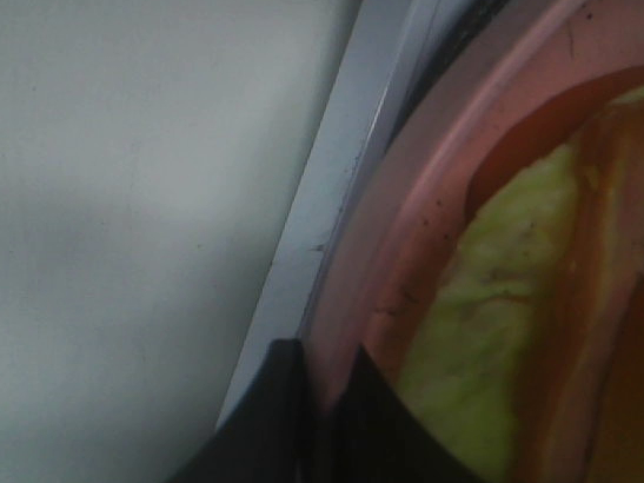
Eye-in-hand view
Input: Depth reading at the point at (176, 5)? Use a full sentence.
Output: The z-distance from the camera to the point at (176, 5) is 0.179 metres.
Input: Order the point at (318, 359) and the point at (67, 235) by distance to the camera: which is closest? Use a full sentence.
Output: Of the point at (318, 359) and the point at (67, 235), the shallower in depth is the point at (318, 359).
Input: Of the point at (533, 272) and the point at (148, 312), which lies nearer to the camera? Use a full sentence.
Output: Depth-wise, of the point at (533, 272) and the point at (148, 312), the nearer is the point at (533, 272).
Input: Along the viewing direction, how far away is the point at (276, 54)? Use a full sentence.
Output: The z-distance from the camera to the point at (276, 54) is 0.198 metres.
